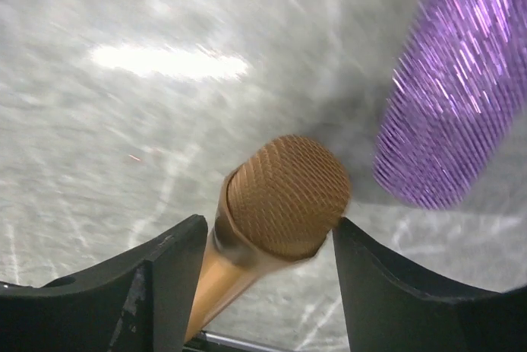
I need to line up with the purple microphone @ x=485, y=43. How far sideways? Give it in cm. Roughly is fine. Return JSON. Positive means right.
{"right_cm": 6}

